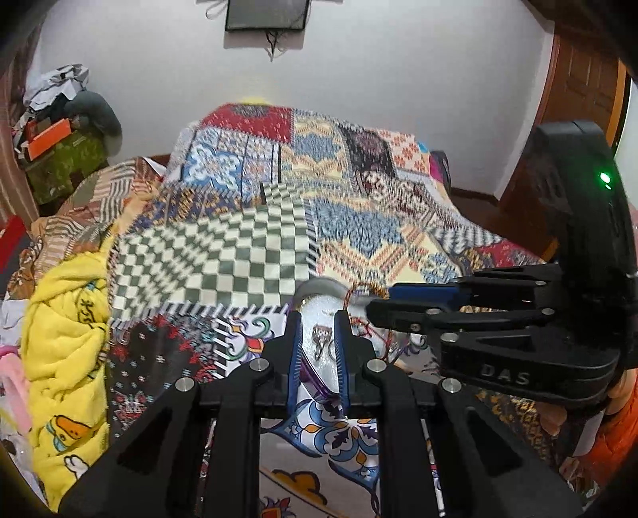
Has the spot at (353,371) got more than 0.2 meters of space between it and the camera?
no
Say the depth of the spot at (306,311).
roughly 19.5 centimeters
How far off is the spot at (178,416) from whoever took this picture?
roughly 4.8 centimeters
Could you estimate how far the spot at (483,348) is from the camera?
roughly 7.1 centimeters
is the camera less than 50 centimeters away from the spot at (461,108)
no
